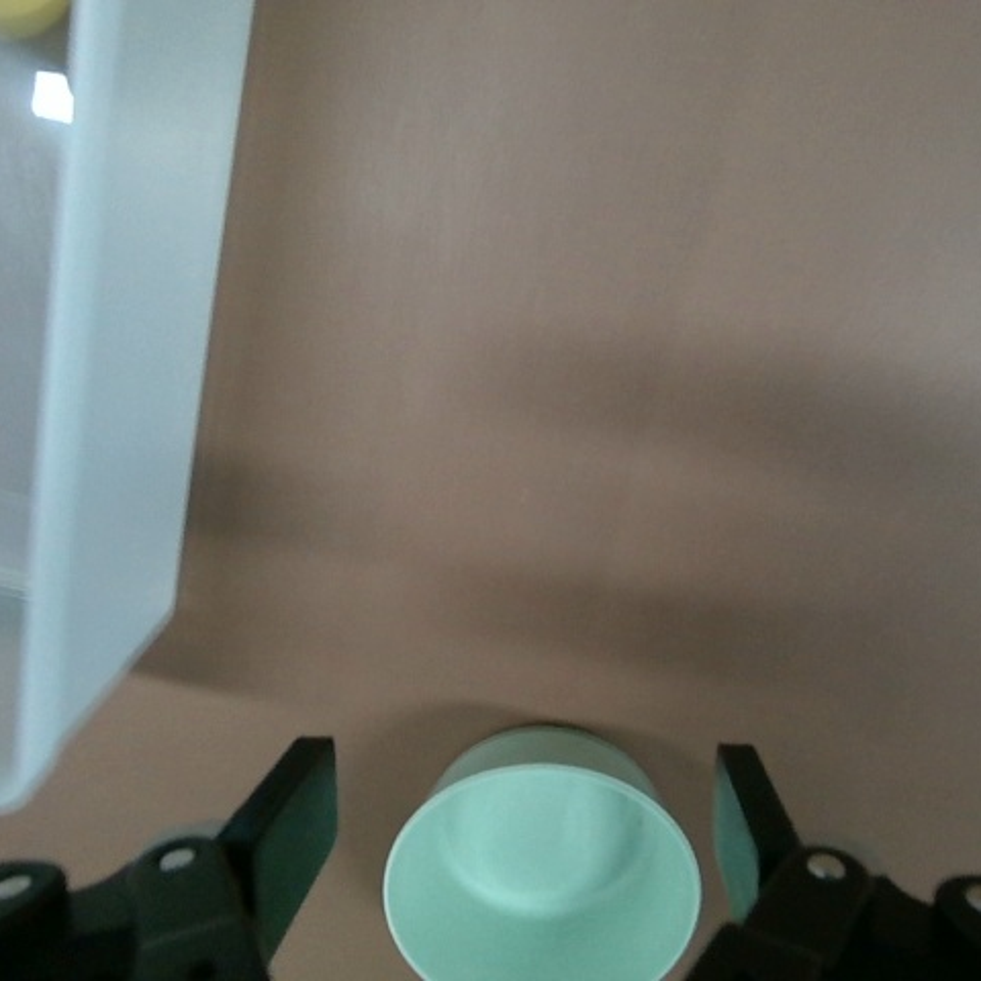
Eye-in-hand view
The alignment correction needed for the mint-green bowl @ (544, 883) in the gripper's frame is 0.3 cm left and 12.3 cm down.
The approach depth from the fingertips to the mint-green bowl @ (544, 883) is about 17.3 cm.
